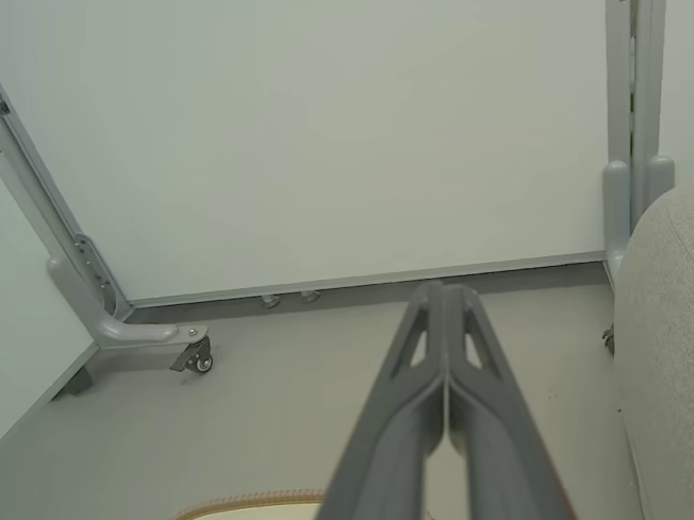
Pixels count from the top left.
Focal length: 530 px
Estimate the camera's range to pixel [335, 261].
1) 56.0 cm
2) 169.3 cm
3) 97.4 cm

3

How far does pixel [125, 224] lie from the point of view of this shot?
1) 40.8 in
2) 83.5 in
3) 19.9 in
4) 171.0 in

1

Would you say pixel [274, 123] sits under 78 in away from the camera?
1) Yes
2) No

1

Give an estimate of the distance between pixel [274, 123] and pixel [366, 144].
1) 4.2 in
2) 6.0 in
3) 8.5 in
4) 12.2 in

2

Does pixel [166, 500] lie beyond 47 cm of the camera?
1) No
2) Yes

2

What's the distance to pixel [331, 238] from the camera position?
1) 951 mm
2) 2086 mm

1

